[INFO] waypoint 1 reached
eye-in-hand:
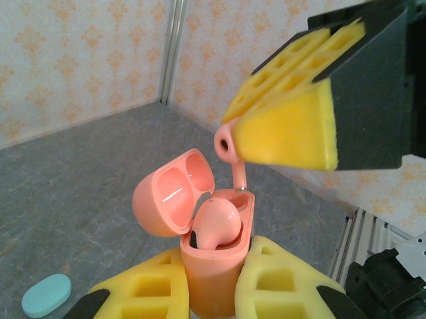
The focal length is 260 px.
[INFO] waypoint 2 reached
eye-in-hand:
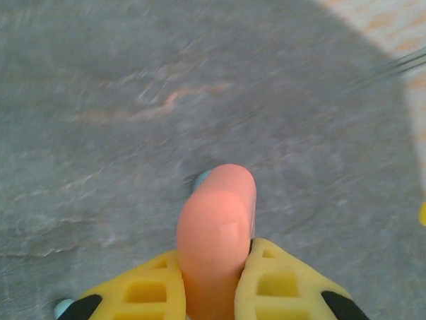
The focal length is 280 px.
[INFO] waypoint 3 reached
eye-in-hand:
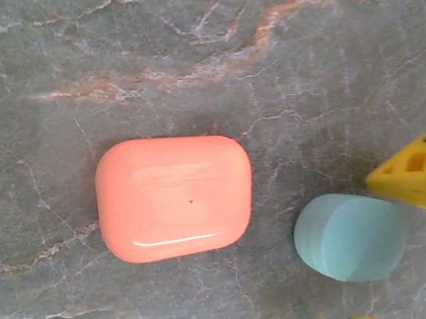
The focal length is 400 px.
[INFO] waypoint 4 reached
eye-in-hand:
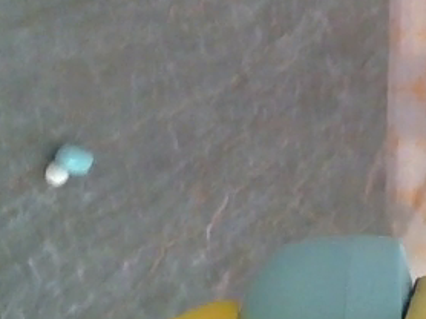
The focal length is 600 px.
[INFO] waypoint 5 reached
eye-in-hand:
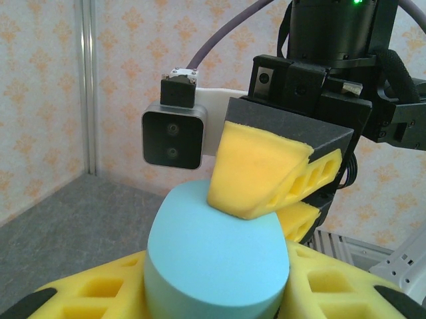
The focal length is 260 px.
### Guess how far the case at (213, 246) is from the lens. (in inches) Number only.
2.7

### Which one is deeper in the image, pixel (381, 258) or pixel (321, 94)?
pixel (381, 258)

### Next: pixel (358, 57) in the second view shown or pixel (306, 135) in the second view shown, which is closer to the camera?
pixel (306, 135) in the second view shown

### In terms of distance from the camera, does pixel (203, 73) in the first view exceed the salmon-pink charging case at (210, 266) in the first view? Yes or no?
Yes.

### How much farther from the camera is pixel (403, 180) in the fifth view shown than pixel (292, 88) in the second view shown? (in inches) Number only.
9.5

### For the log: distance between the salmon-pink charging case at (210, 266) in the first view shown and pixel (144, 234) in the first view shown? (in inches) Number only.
17.9

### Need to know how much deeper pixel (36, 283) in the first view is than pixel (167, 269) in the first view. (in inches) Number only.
12.2

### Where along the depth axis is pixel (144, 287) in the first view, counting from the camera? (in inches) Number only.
2.8

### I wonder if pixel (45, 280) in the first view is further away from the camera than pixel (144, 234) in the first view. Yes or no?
No.

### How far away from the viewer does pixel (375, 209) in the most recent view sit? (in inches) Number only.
27.5

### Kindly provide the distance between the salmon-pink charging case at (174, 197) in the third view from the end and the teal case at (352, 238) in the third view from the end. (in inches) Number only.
3.5

